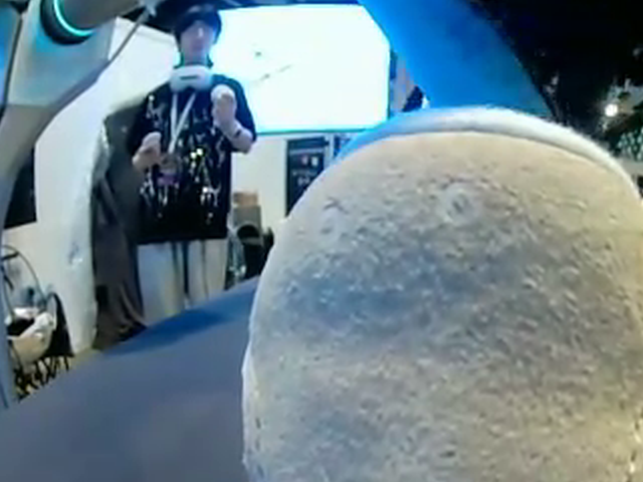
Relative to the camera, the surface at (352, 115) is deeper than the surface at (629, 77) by 177.2 centimeters.
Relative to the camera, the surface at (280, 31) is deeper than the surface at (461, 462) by 183.0 centimeters.
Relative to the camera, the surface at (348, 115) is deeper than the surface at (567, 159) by 185.7 centimeters.
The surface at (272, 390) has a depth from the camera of 5.5 centimeters.
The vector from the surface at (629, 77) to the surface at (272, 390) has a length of 16.9 centimeters.
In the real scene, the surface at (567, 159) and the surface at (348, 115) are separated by 194.2 centimeters, point to point.
